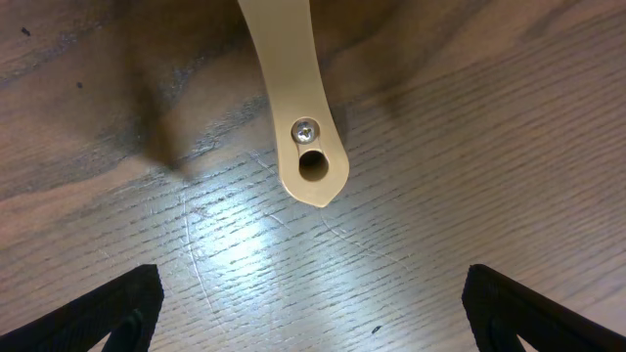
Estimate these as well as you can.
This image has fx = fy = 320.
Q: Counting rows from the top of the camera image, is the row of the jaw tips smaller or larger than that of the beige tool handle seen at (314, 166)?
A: larger
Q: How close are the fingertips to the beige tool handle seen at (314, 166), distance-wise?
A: ~4.2 cm
